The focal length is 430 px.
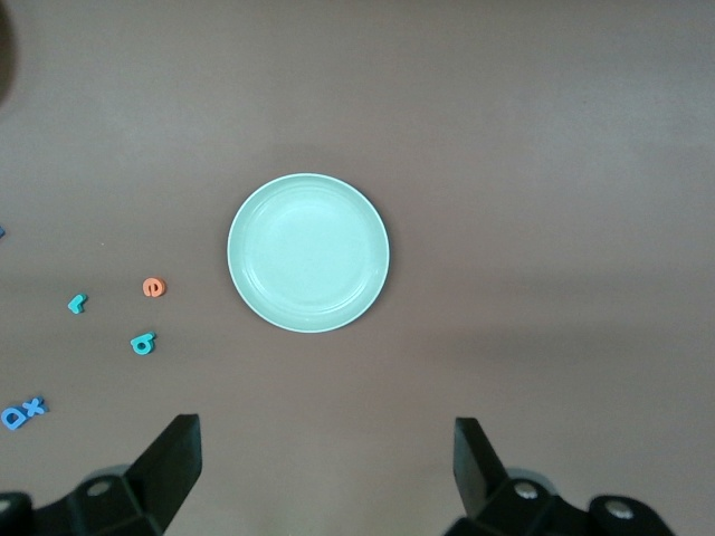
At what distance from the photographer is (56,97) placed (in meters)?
0.523

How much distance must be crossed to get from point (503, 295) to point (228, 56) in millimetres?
450

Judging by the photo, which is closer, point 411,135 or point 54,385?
point 411,135

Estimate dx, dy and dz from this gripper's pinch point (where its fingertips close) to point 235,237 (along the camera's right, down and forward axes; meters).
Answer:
(-0.143, -0.100, 0.366)

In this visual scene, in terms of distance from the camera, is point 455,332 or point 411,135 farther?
point 455,332

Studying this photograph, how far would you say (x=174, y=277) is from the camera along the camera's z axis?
56.4 cm

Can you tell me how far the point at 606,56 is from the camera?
1.657 ft

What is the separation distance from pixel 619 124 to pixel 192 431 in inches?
22.64

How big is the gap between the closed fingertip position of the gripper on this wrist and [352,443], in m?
0.476

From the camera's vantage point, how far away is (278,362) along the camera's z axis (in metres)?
0.583

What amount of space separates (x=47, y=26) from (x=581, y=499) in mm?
928

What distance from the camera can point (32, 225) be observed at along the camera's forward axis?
21.78 inches

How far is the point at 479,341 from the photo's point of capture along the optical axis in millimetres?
572

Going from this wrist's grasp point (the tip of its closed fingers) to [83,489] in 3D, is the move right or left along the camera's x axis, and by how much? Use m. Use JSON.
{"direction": "left", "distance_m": 0.056}

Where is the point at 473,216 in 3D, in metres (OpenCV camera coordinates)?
(0.142, -0.067, 0.542)

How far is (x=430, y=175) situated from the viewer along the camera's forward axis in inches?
21.02

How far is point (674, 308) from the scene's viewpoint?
1.835 feet

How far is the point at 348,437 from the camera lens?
0.601 meters

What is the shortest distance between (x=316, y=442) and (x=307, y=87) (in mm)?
469

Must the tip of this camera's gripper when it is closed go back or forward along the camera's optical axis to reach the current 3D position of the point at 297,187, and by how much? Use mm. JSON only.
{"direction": "forward", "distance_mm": 363}

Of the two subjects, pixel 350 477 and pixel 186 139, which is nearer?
pixel 186 139

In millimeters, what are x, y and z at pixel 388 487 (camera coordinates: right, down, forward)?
(40, 311, 614)

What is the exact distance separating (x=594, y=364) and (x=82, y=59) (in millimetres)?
754

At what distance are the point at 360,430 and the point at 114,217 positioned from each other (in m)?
0.431

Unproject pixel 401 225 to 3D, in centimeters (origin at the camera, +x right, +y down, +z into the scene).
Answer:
(5.2, -5.6, 54.6)
